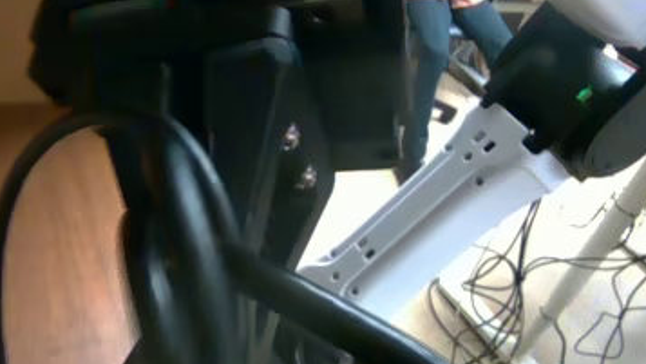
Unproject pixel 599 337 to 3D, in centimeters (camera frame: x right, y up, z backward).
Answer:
(84.2, -47.5, -188.0)

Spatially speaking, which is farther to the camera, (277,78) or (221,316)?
(277,78)

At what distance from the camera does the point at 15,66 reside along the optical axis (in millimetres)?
770

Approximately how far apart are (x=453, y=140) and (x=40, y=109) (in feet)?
2.125

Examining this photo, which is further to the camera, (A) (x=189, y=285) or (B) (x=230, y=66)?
(B) (x=230, y=66)

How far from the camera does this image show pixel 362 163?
0.181m

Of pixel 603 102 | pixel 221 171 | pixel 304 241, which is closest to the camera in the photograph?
pixel 221 171

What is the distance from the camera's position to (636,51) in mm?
334

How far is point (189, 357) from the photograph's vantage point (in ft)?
0.297

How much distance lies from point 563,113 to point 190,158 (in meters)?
0.297

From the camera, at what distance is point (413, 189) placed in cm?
40.4

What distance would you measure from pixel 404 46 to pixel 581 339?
1.904 m

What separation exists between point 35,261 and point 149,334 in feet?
1.924

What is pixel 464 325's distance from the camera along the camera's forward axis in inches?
76.07

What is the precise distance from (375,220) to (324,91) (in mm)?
258

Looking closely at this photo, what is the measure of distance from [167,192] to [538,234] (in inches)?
80.96

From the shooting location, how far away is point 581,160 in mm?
357

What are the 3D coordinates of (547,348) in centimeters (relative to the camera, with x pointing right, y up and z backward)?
(65.2, -48.6, -179.1)

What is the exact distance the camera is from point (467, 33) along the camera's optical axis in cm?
250.4

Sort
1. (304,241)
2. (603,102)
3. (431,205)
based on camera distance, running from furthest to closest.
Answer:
(431,205), (603,102), (304,241)

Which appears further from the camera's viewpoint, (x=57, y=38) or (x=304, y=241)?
(x=304, y=241)

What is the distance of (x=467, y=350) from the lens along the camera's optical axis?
1853mm

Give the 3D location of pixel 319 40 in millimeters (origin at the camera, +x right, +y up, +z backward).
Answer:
(-1, 37, -154)
